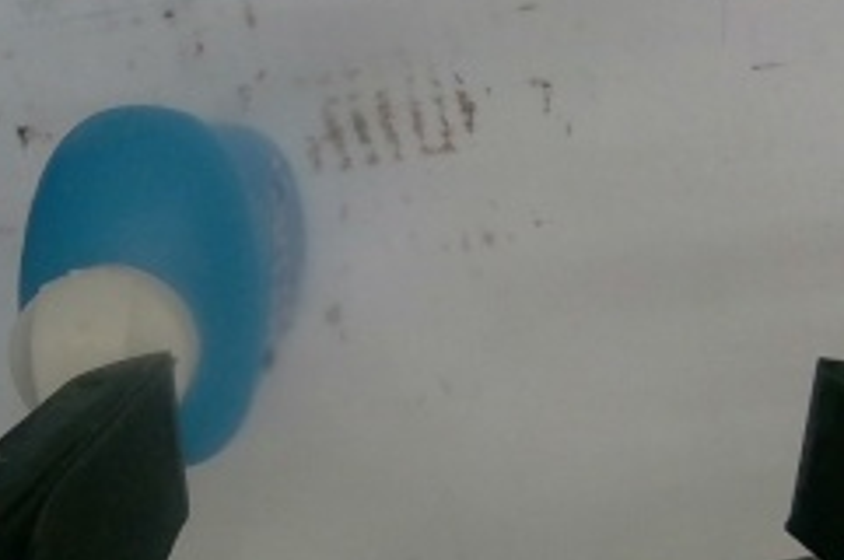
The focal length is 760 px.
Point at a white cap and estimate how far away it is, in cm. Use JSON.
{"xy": [152, 295], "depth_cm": 14.0}
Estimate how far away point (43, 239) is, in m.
0.16
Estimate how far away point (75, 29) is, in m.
0.30
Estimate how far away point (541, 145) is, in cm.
32.4
